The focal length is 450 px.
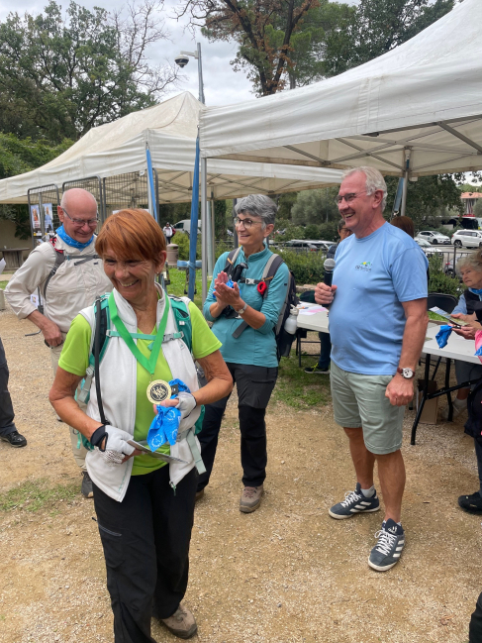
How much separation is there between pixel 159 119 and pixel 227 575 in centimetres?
652

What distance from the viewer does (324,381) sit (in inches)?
207

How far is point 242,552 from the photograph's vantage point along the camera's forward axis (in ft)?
8.09

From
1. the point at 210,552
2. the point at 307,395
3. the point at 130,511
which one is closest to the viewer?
the point at 130,511

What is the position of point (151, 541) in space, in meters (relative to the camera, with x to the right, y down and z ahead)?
(-0.30, 0.74, 1.51)

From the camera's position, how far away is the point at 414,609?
2072 millimetres

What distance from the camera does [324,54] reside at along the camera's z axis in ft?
88.2

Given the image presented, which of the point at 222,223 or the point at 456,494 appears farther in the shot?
the point at 222,223

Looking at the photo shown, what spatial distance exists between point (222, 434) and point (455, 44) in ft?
10.9

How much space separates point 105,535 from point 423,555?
1.82 m

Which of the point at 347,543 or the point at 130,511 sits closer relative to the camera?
the point at 130,511

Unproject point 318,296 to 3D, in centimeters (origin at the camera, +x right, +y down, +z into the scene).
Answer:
(42, -13, 242)

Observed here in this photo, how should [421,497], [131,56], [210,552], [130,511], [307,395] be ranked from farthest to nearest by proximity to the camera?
[131,56] → [307,395] → [421,497] → [210,552] → [130,511]

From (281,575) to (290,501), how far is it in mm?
664

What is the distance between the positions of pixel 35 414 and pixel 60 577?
2.44 meters

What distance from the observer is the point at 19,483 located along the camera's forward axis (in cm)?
319

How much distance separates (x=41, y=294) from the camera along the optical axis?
2.96m

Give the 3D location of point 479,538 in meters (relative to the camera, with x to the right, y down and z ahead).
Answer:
(1.37, 1.24, 2.56)

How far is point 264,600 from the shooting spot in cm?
213

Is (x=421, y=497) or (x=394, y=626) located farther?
(x=421, y=497)

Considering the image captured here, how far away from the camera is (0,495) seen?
3.05 m

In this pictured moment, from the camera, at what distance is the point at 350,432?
8.61ft

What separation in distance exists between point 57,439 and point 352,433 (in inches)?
103
